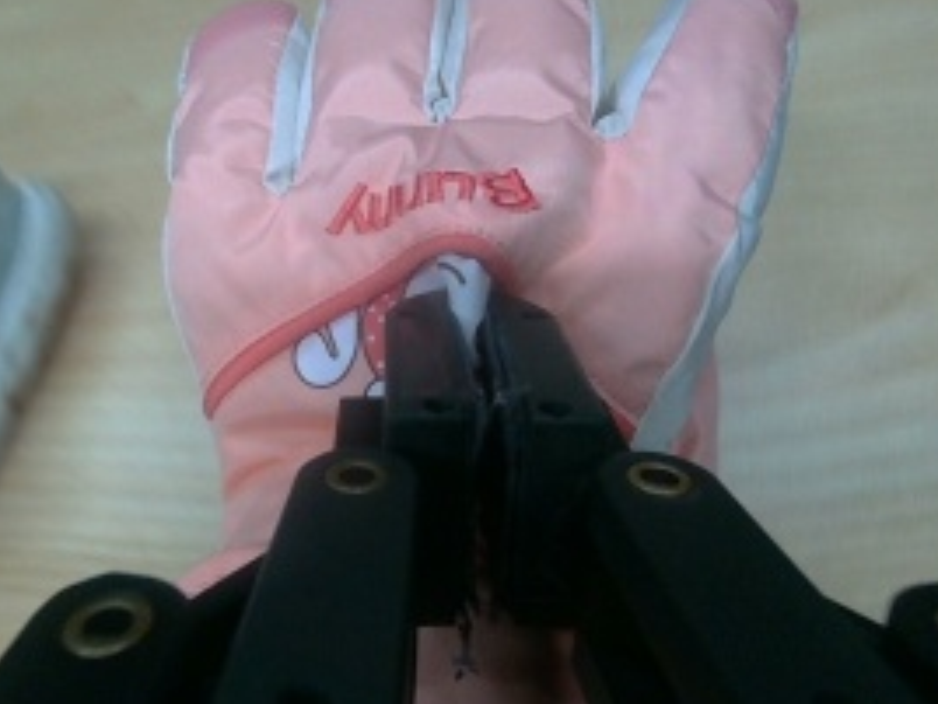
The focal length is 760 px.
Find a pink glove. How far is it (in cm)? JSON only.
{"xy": [411, 145], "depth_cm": 13.0}
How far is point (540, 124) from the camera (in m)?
0.129
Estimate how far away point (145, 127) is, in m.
0.271
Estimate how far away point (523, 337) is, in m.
0.094
